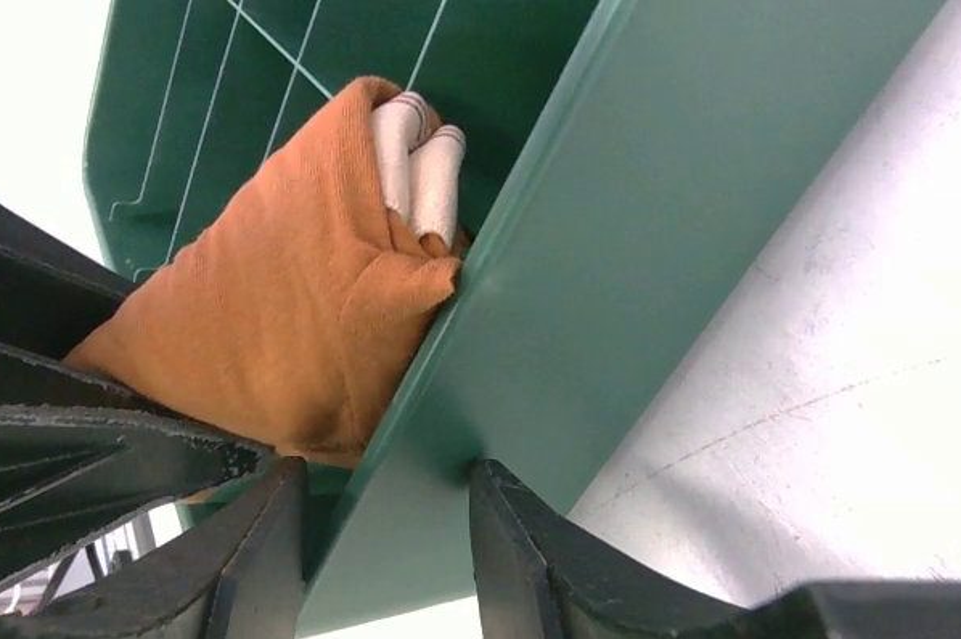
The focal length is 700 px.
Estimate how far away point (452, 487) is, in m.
0.14
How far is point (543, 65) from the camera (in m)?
0.17
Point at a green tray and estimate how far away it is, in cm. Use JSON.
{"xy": [654, 113], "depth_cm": 10.3}
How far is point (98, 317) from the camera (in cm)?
14.2
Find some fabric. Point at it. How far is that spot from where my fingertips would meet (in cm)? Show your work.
Where the fingertips would meet: pixel (387, 470), depth ≈ 14.9 cm
Fabric: pixel (267, 333), depth ≈ 12.0 cm
Ahead = object depth - fingertip depth = 12.0 - 14.9 = -2.9 cm
Right of the fingertips ≈ -2.0 cm
Down from the fingertips ≈ -2.7 cm
Total distance = √(ahead² + right² + down²) = √((-2.9)² + (-2.0)² + (-2.7)²) = 4.4 cm
